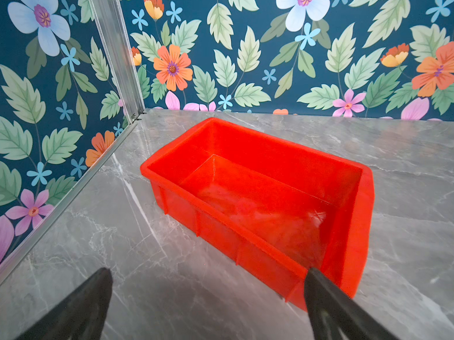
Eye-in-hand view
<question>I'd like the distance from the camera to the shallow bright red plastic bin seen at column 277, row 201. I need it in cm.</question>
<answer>The camera is 23.5 cm from the shallow bright red plastic bin seen at column 277, row 201.</answer>
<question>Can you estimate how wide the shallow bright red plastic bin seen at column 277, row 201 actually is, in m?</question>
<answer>Roughly 0.187 m.</answer>
